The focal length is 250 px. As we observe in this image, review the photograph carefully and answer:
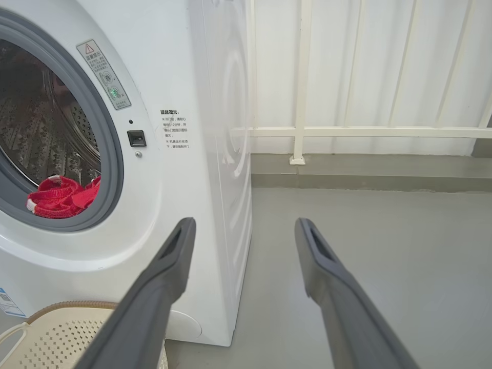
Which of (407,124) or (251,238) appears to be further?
(407,124)

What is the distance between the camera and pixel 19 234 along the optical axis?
0.447 m

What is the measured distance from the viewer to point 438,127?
44.32 inches

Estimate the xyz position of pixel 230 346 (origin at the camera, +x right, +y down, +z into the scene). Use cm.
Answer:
(-3.5, 35.7, 52.5)

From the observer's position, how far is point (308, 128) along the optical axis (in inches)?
48.40

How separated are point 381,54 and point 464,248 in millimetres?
824

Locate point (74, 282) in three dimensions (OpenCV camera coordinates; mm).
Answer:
(-337, 191, 458)

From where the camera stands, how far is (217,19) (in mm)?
338

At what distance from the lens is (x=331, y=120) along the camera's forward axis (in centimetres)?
126.1

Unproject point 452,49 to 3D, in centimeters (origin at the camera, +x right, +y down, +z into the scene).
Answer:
(82.0, -53.9, 103.4)

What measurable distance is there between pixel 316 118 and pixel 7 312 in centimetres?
133.8

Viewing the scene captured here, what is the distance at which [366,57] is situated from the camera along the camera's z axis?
3.680 ft

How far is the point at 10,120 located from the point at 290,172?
99.0 cm

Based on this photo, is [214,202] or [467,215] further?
[467,215]

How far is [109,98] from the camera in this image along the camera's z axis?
31.3 cm

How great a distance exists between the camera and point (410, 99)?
3.747 feet

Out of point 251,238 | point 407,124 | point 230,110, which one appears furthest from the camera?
point 407,124

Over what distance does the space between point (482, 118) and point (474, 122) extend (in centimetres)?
4.9

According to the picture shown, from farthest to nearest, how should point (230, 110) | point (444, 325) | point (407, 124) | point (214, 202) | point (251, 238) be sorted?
1. point (407, 124)
2. point (251, 238)
3. point (444, 325)
4. point (230, 110)
5. point (214, 202)

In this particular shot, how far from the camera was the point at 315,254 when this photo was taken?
0.281 ft

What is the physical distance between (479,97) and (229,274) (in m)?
1.332

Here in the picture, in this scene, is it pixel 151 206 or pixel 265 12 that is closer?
pixel 151 206

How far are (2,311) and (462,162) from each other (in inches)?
72.70
